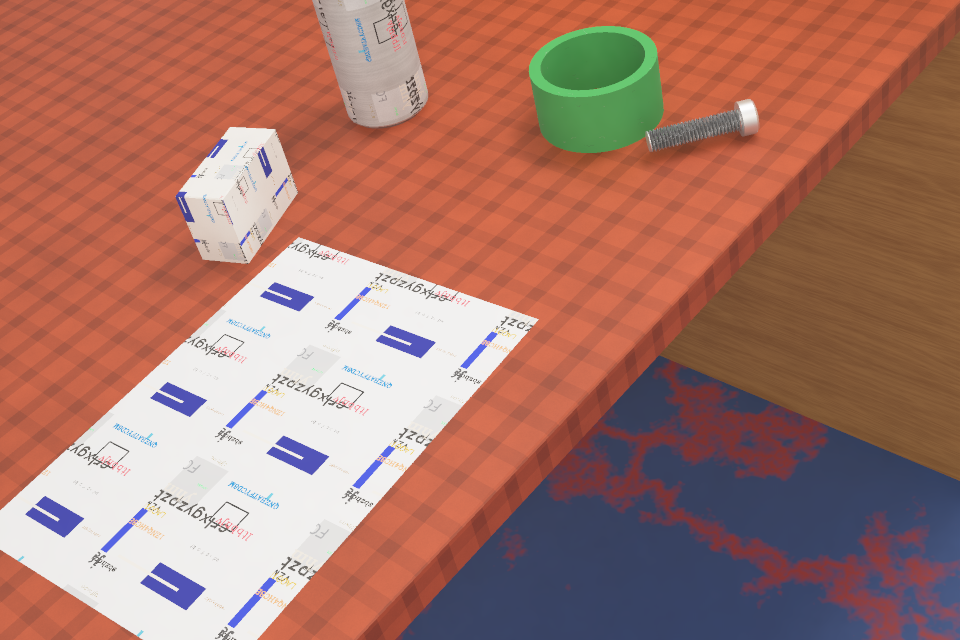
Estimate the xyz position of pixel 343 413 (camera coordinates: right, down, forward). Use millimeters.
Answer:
(-83, 57, 788)

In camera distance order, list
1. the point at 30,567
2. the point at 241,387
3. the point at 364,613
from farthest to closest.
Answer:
the point at 241,387, the point at 30,567, the point at 364,613

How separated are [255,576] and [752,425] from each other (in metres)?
1.051

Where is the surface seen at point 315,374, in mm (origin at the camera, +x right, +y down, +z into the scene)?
(-104, 34, 819)

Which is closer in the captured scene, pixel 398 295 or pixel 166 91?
pixel 398 295

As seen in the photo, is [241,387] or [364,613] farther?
[241,387]

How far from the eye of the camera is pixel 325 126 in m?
1.031

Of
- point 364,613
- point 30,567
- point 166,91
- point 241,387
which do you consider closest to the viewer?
point 364,613

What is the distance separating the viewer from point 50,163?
107.2cm

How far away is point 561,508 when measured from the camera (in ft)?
5.283

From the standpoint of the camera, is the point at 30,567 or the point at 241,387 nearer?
the point at 30,567

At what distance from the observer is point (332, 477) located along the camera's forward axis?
2.465 ft

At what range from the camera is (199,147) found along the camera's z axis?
104.5 cm

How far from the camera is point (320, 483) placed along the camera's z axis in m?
0.750

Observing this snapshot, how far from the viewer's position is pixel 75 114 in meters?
1.124

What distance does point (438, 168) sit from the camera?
0.959m

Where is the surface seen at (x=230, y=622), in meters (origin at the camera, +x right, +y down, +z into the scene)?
(-0.132, 0.160, 0.689)

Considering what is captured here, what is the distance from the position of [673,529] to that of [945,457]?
0.327m

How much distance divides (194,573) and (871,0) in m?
0.672

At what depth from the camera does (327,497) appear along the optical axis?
74.1cm

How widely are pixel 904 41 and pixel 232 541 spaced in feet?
1.994

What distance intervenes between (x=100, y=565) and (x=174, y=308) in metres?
0.218

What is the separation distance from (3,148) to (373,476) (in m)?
0.551
